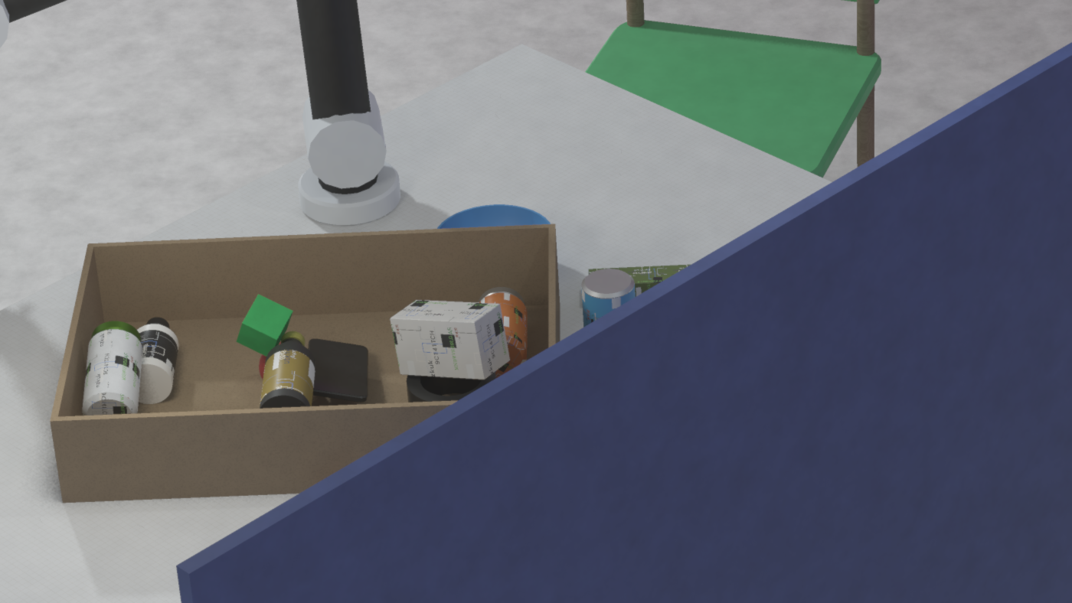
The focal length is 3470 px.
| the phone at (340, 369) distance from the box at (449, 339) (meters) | 0.17 |
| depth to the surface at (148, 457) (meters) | 4.14 |
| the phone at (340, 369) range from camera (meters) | 4.31 |
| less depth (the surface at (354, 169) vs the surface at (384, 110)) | surface at (354, 169) |
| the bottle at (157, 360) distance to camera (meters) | 4.32 |
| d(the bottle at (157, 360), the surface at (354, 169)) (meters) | 0.47 |
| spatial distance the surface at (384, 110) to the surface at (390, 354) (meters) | 1.94 |
